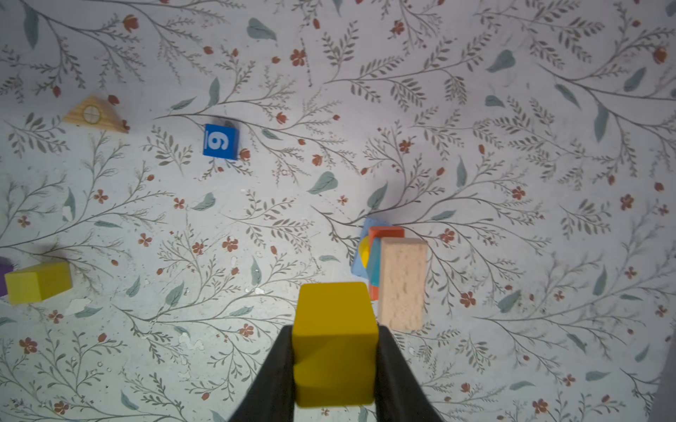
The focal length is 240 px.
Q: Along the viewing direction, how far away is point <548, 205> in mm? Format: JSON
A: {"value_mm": 268}
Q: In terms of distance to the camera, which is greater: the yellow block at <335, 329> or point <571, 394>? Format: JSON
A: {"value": "point <571, 394>"}
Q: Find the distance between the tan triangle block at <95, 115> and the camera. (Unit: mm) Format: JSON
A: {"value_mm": 233}
